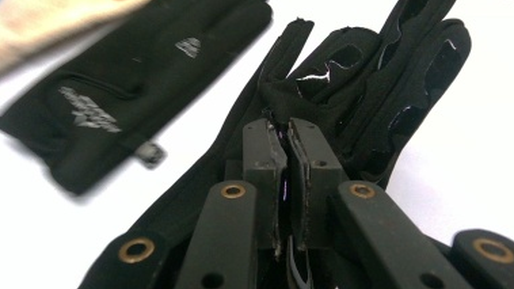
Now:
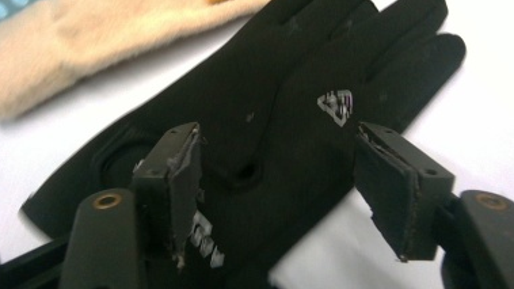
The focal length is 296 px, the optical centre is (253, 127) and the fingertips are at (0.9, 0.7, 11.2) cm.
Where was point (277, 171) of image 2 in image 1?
[153, 86]
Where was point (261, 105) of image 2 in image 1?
[143, 51]
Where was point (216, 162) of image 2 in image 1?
[115, 84]
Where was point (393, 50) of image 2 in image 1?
[226, 14]
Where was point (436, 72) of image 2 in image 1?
[252, 24]
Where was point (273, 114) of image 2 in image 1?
[150, 55]
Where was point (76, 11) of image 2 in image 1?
[17, 10]
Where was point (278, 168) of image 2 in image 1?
[154, 85]
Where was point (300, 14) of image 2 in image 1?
out of view
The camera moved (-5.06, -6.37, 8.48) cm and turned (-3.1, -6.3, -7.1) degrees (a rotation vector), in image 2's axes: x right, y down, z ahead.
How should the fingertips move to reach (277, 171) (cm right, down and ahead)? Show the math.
In image 1: (153, 86)
Lens distortion: small
With the camera's turn undone = (153, 86) rotated by (3.1, 6.3, 7.1) degrees = (194, 61)
Disparity in y = 61 - 171 = -110 px
Pixels from centre = 61 - 127 = -66 px
Depth = (focal length × move down - pixels from centre × move ahead) / disparity = (296 × (-6.37) - (-66) × 8.48) / (-110) = (-1885.52 - (-559.68)) / (-110) = -1325.84 / (-110) = 12.1 cm
Right of the camera = (x - centre x) × depth / focal length = (277 - 253) × 12.1 / 296 = 1.0 cm
Down from the camera = (y - centre y) × depth / focal length = (171 - 127) × 12.1 / 296 = 1.8 cm
Offset = (right, down, depth) - fingertips = (1.0, 1.8, 12.1) - (0.9, 0.7, 11.2) = (0.1, 1.1, 0.9) cm
Between the fingers? maybe
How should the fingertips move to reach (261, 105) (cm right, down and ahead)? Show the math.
In image 1: (143, 51)
Lens distortion: small
With the camera's turn undone = (143, 51) rotated by (3.1, 6.3, 7.1) degrees = (188, 26)
Disparity in y = 26 - 105 = -79 px
Pixels from centre = 26 - 127 = -101 px
Depth = (focal length × move down - pixels from centre × move ahead) / disparity = (296 × (-6.37) - (-101) × 8.48) / (-79) = (-1885.52 - (-856.48)) / (-79) = -1029.04 / (-79) = 13.0 cm
Right of the camera = (x - centre x) × depth / focal length = (261 - 253) × 13.0 / 296 = 0.4 cm
Down from the camera = (y - centre y) × depth / focal length = (105 - 127) × 13.0 / 296 = -1.0 cm
Offset = (right, down, depth) - fingertips = (0.4, -1.0, 13.0) - (0.9, 0.7, 11.2) = (-0.5, -1.7, 1.8) cm
Between the fingers? no
